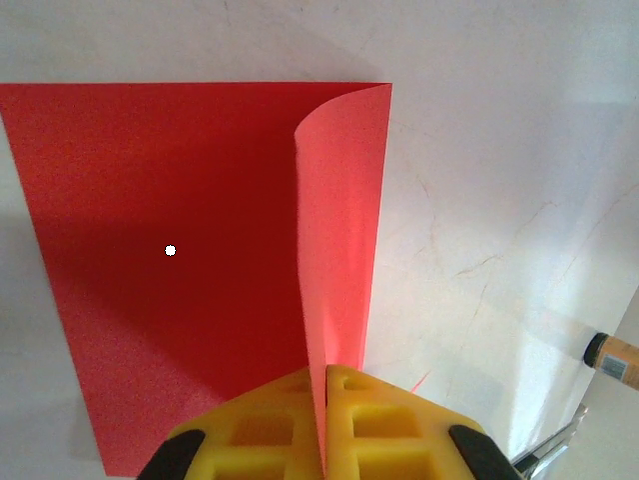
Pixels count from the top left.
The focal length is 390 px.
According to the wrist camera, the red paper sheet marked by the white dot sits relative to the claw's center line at 2.8cm up.
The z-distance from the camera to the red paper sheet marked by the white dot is 9.6cm.
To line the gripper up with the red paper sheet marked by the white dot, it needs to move 3.9cm to the left.
